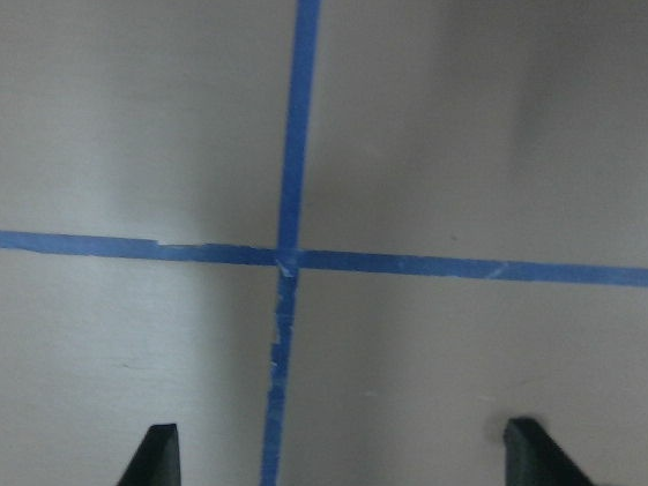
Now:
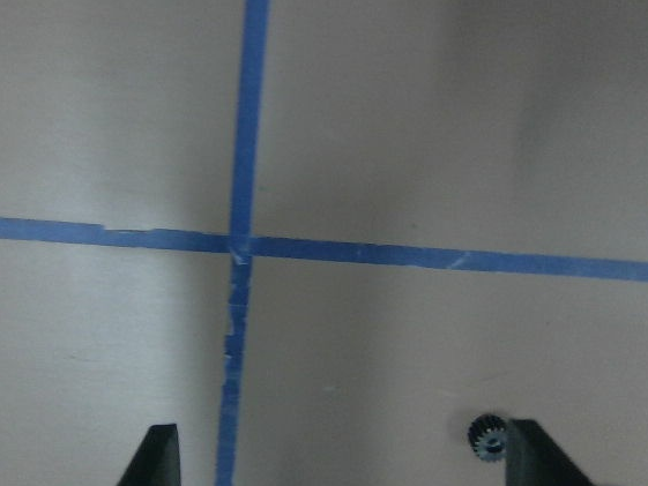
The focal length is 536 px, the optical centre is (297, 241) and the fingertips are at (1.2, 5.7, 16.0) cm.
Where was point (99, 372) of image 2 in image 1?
[151, 379]
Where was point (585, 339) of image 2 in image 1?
[618, 346]
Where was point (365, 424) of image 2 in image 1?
[405, 427]
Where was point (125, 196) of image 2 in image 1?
[178, 213]
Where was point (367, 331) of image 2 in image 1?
[408, 339]
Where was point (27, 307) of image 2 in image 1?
[82, 319]
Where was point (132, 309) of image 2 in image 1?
[184, 320]
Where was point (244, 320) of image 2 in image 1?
[290, 329]
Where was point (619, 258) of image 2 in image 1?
out of view
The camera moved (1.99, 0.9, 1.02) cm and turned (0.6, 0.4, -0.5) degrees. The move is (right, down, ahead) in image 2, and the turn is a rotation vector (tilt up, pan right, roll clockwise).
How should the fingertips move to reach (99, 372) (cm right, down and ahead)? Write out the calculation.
In image 1: (151, 379)
Lens distortion: small
Corrected for the turn = (151, 379) rotated by (-0.6, -0.4, 0.5) degrees = (145, 384)
Parallax in x = 145 − 99 = 46 px
Pixels from centre = 145 − 297 = -152 px
Depth = (focal length × move right − pixels from centre × move ahead) / parallax = (536 × 1.99 − (-152) × 1.02) / 46 = (1066.64 − (-155.04)) / 46 = 1221.68 / 46 = 26.6 cm
Right of the camera = (x − centre x) × depth / focal length = (99 − 297) × 26.6 / 536 = -9.8 cm
Down from the camera = (y − centre y) × depth / focal length = (372 − 241) × 26.6 / 536 = 6.5 cm
From the fingertips = (right, down, depth) − fingertips = (-9.8, 6.5, 26.6) − (1.2, 5.7, 16.0) = (-11.0, 0.8, 10.6) cm
Between the fingers? no
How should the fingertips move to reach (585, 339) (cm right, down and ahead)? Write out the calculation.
In image 1: (618, 346)
Lens distortion: small
Corrected for the turn = (618, 346) rotated by (-0.6, -0.4, 0.5) degrees = (613, 354)
Parallax in x = 613 − 585 = 28 px
Pixels from centre = 613 − 297 = 316 px
Depth = (focal length × move right − pixels from centre × move ahead) / parallax = (536 × 1.99 − 316 × 1.02) / 28 = (1066.64 − 322.32) / 28 = 744.32 / 28 = 26.6 cm
Right of the camera = (x − centre x) × depth / focal length = (585 − 297) × 26.6 / 536 = 14.3 cm
Down from the camera = (y − centre y) × depth / focal length = (339 − 241) × 26.6 / 536 = 4.9 cm
From the fingertips = (right, down, depth) − fingertips = (14.3, 4.9, 26.6) − (1.2, 5.7, 16.0) = (13.1, -0.8, 10.6) cm
Between the fingers? no
